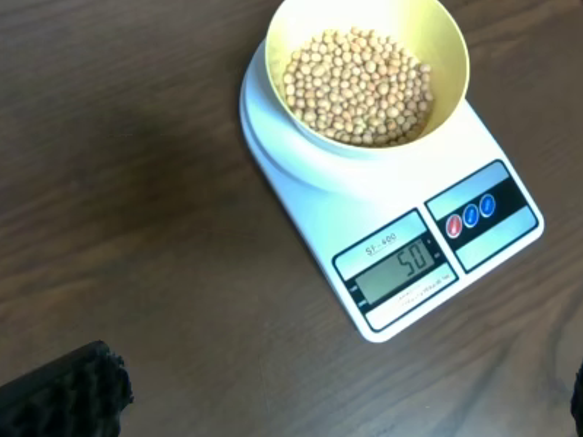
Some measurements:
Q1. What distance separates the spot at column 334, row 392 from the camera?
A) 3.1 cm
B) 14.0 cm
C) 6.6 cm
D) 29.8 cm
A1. D) 29.8 cm

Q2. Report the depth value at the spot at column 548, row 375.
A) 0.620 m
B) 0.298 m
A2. B) 0.298 m

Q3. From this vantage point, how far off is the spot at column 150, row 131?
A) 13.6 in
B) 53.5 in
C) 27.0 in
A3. A) 13.6 in

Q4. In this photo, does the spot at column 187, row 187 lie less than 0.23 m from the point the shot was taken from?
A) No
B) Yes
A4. A) No

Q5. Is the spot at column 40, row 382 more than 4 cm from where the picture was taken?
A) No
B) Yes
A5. B) Yes

